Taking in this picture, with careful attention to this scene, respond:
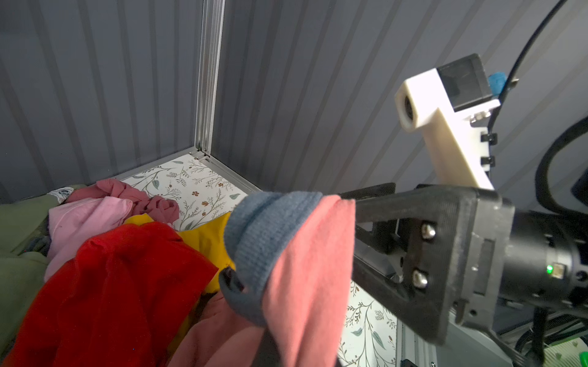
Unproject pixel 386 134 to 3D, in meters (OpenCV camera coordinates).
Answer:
(0.200, -0.101, 0.452)

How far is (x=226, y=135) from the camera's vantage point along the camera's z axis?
670mm

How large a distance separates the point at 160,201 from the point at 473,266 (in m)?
0.50

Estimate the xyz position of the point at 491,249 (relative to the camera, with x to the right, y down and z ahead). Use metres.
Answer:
(0.094, 0.030, 0.098)

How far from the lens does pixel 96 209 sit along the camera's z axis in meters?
0.34

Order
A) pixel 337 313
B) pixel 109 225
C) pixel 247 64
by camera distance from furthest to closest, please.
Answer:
pixel 247 64 → pixel 109 225 → pixel 337 313

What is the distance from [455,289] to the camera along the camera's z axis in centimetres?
8.8

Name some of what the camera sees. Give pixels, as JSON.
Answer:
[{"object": "cloth", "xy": [305, 270]}]

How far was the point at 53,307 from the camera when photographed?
0.20 metres

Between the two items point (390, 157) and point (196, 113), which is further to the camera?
point (196, 113)

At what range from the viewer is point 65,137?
0.39m

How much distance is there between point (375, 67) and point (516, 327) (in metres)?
0.69

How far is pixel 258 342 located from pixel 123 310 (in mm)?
185

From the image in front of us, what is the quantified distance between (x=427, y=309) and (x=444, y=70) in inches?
5.19

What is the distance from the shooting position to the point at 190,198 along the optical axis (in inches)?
20.56

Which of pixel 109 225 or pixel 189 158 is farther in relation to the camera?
pixel 189 158

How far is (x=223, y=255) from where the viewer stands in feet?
1.17

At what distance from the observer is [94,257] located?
0.703 feet
